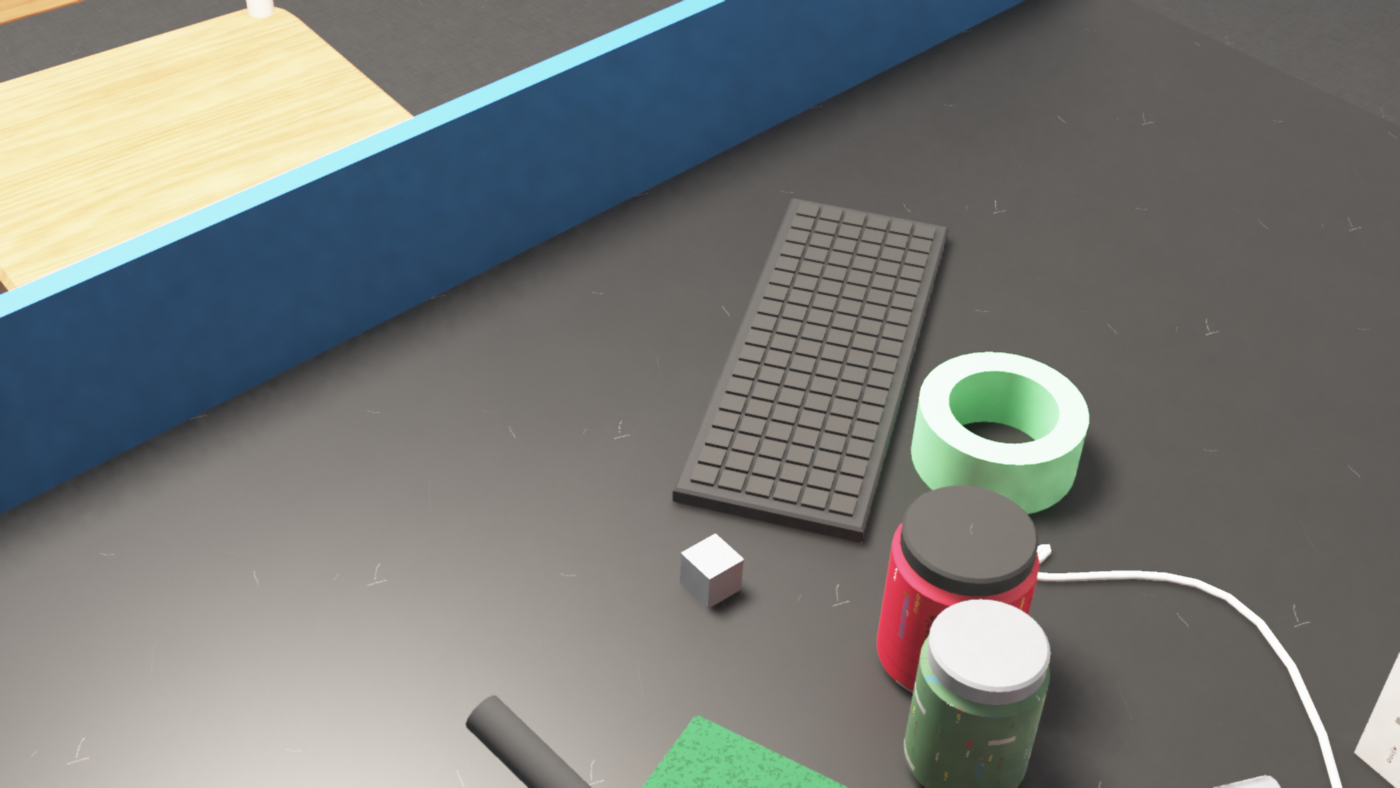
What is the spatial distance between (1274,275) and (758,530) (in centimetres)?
51.8

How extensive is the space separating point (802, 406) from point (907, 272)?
0.180 m

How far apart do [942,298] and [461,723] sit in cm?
53.8

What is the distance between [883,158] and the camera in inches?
60.44

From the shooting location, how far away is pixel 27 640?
3.591ft

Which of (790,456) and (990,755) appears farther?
(790,456)

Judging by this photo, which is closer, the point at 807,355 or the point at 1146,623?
the point at 1146,623

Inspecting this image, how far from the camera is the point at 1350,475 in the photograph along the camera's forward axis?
1.258 meters

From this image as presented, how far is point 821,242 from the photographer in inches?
55.54

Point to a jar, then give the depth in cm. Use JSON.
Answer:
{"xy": [977, 697], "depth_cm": 97.0}

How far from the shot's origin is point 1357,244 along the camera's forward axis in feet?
4.821

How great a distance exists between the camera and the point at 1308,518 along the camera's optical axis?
1223mm

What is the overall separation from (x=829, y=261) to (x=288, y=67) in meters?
0.753

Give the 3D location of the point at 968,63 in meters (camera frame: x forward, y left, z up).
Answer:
(1.661, -0.249, 0.306)

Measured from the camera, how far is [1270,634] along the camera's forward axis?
1.135 metres

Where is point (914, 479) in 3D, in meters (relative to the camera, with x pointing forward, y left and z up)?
(1.236, -0.148, -0.059)

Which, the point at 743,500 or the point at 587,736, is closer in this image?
the point at 587,736

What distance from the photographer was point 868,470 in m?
1.220
